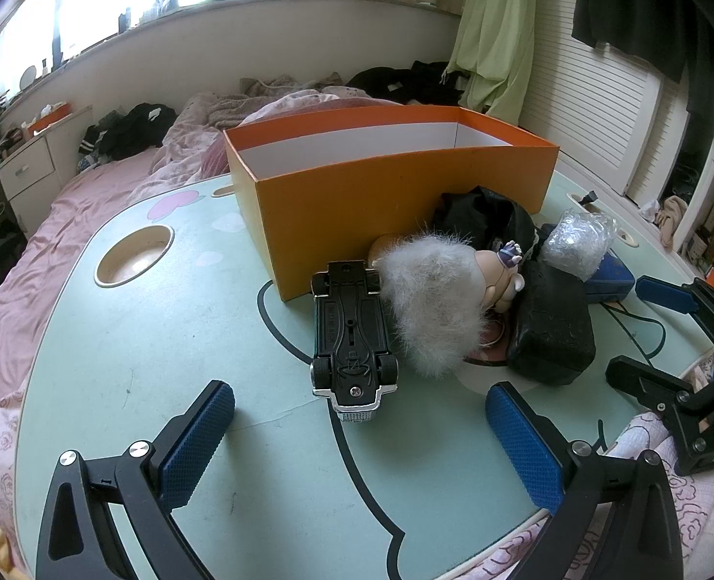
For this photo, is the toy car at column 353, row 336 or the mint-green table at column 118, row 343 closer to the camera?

The toy car.

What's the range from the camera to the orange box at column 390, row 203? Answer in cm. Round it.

15 cm.

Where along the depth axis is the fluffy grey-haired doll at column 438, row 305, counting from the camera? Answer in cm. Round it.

11 cm.

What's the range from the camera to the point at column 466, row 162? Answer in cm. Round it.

15 cm.

